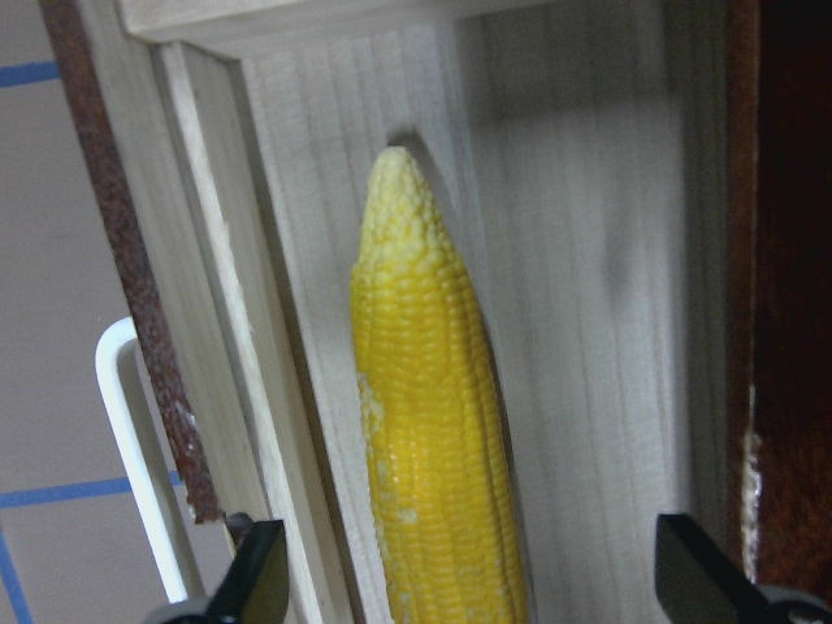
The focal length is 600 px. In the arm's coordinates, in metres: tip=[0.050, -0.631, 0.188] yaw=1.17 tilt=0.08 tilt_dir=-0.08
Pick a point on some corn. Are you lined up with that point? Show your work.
Corn: pixel (436, 430)
Going straight down, the gripper lands at: (457, 481)
Gap right in the picture ~ -0.007 m
Gap up in the picture ~ 0.017 m
Picture right, in the arm's axes = (cos(yaw), sin(yaw)) = (cos(1.17), sin(1.17)) = (0.390, 0.921)
Picture up, in the arm's axes = (-sin(yaw), cos(yaw)) = (-0.921, 0.390)
Move = gap right * picture right + gap up * picture up = -0.007 * (0.390, 0.921) + 0.017 * (-0.921, 0.390) = (-0.018, 0.000) m
Goal = tip + move = (0.050, -0.631) + (-0.018, 0.000) = (0.032, -0.631) m
Length of the move = sqrt((-0.018)**2 + 0.000**2) = 0.018 m
Lined up (within 0.02 m)? 0.018 < 0.02, so yes
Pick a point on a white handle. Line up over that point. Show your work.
White handle: pixel (131, 443)
Going straight down, the gripper lands at: (457, 481)
Gap right in the picture ~ -0.106 m
Gap up in the picture ~ 0.010 m
Picture right, in the arm's axes = (cos(yaw), sin(yaw)) = (cos(1.17), sin(1.17)) = (0.390, 0.921)
Picture up, in the arm's axes = (-sin(yaw), cos(yaw)) = (-0.921, 0.390)
Move = gap right * picture right + gap up * picture up = -0.106 * (0.390, 0.921) + 0.010 * (-0.921, 0.390) = (-0.051, -0.094) m
Goal = tip + move = (0.050, -0.631) + (-0.051, -0.094) = (-0.001, -0.725) m
Length of the move = sqrt((-0.051)**2 + (-0.094)**2) = 0.107 m
Lined up to begin with (within 0.02 m)? 0.107 >= 0.02, so no
